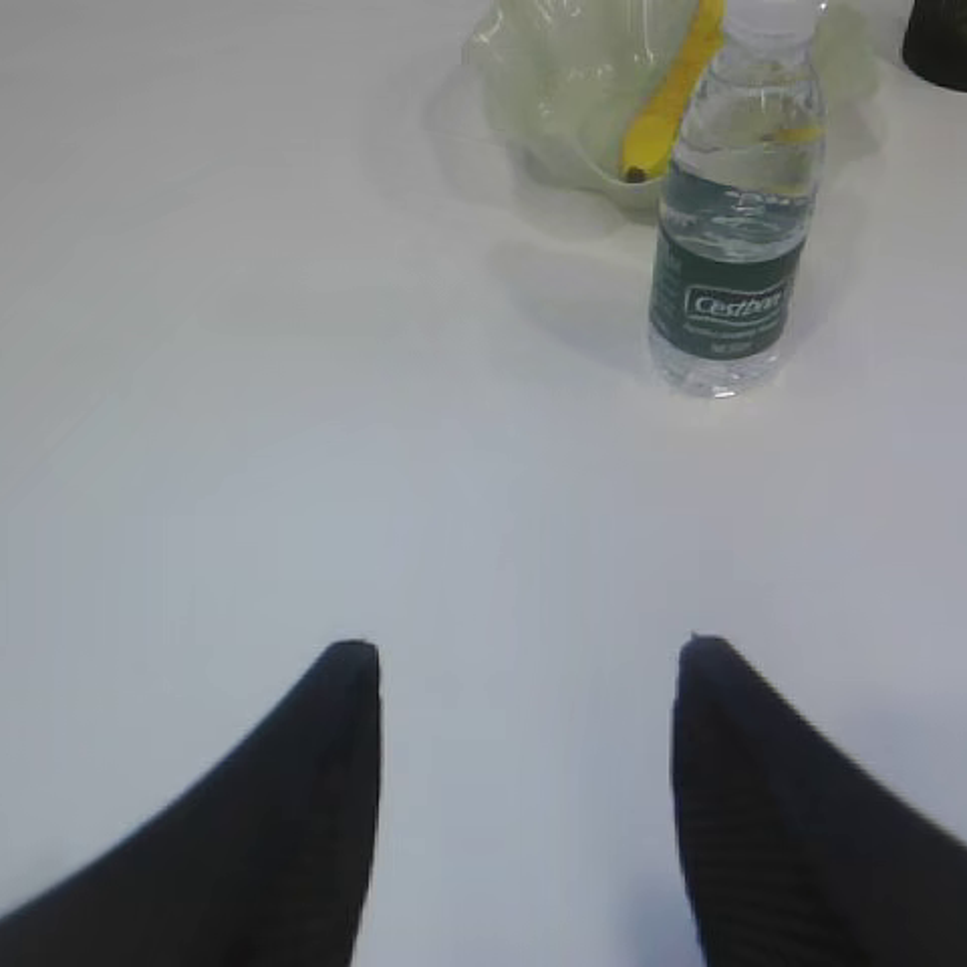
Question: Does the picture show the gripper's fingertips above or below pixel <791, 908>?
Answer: Above

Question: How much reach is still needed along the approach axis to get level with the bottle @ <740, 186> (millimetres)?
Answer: Approx. 271 mm

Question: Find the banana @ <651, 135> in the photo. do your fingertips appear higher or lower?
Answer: Lower

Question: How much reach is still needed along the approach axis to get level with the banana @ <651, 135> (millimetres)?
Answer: Approx. 427 mm

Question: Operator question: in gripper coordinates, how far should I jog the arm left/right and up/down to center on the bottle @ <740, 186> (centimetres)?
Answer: Right: 8 cm, up: 3 cm

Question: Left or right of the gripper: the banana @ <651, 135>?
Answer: Right

